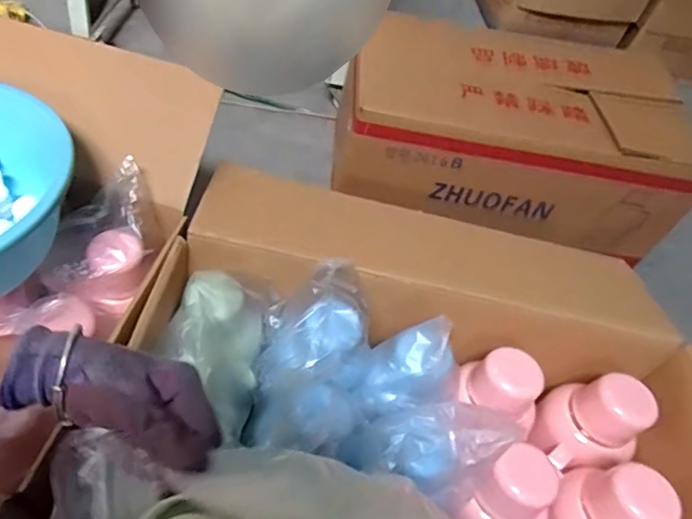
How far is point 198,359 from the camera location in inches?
25.26

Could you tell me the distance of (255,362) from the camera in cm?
75.0

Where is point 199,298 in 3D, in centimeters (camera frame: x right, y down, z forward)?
(-18.7, 4.9, 69.3)

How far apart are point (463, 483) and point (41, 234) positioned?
57.3 centimetres

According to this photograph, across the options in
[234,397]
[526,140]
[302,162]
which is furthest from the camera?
[302,162]

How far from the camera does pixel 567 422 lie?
86.5 cm

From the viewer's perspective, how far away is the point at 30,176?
776mm

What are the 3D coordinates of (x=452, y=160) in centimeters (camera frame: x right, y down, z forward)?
(20.5, -19.7, 115.5)

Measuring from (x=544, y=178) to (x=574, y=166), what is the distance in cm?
5.7

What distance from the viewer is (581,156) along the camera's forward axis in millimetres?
1172

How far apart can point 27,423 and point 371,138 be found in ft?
2.675

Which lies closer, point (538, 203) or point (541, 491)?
point (541, 491)

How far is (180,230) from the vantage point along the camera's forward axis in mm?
767

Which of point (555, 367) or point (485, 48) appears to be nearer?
point (555, 367)

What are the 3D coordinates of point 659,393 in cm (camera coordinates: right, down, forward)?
(43.0, 18.6, 86.0)

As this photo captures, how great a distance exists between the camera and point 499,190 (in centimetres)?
122.0

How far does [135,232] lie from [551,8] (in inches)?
71.40

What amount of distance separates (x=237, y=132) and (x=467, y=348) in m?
0.952

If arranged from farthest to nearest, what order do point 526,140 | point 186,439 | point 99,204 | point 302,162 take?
point 302,162 > point 526,140 > point 99,204 > point 186,439

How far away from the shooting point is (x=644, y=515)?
718 mm

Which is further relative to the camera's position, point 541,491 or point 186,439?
point 541,491

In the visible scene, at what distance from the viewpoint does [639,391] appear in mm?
804

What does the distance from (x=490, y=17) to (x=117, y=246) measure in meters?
1.901
